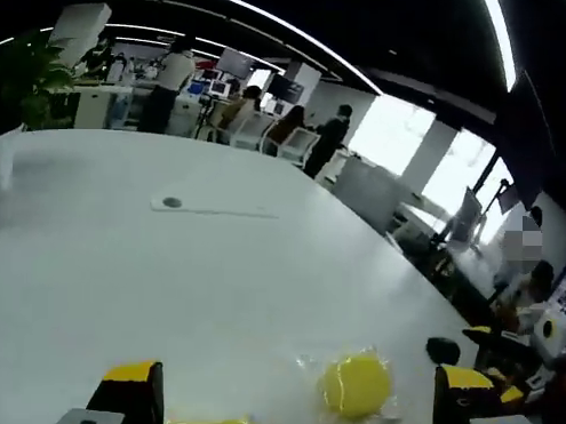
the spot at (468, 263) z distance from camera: 72.4 centimeters.
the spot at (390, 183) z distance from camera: 151.0 centimeters.
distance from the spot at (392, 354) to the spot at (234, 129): 246.1 centimeters.
